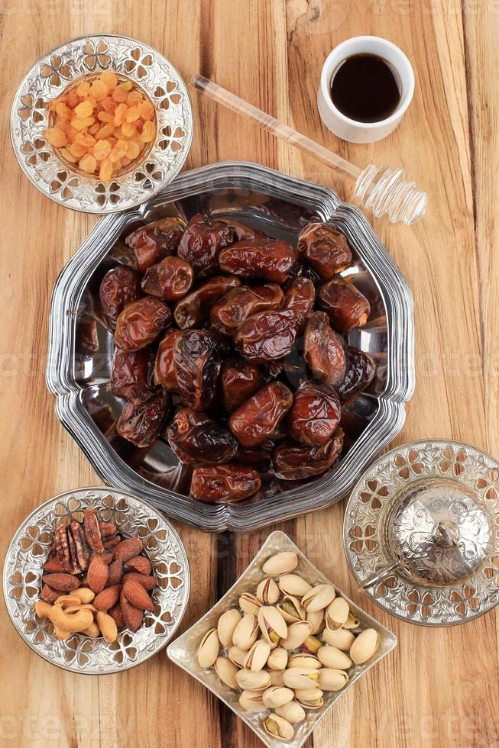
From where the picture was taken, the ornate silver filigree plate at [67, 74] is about 0.599 m away.
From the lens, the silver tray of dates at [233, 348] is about 0.560 m away.
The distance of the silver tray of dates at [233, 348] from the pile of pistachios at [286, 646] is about 0.177 m.
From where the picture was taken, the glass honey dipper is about 0.580 m away.
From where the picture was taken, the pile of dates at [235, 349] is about 0.551 m away.
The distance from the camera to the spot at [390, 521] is 0.564 m.
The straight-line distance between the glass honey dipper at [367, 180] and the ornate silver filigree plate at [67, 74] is 0.199 m.
